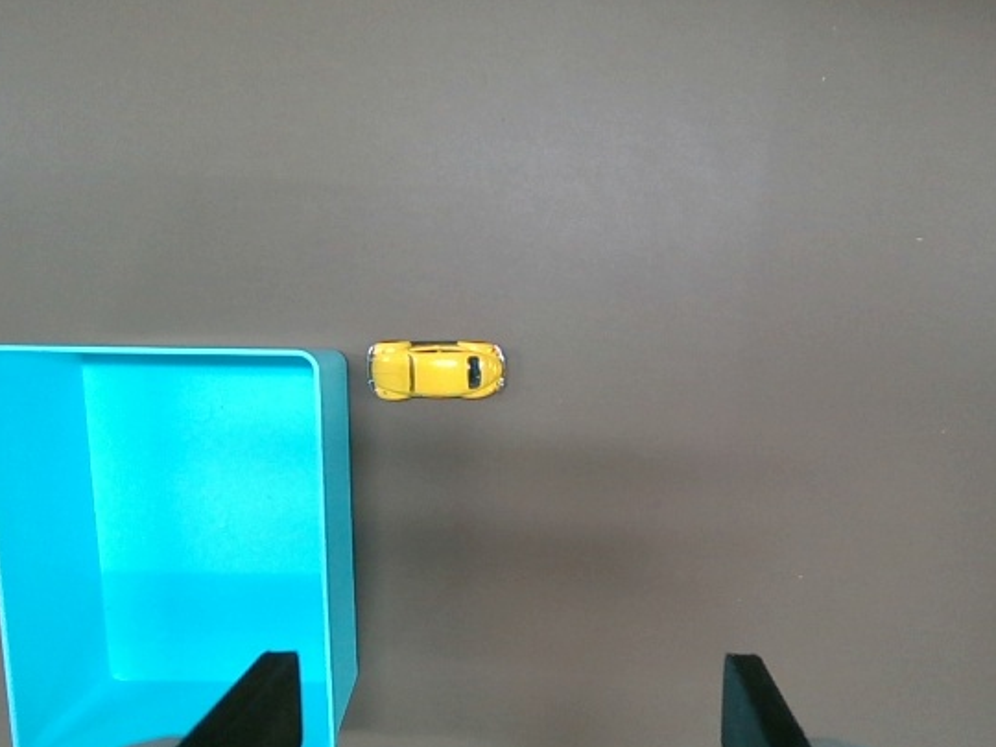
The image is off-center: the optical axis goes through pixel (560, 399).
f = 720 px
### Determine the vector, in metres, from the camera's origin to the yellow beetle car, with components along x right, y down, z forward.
[-0.124, -0.022, 0.570]

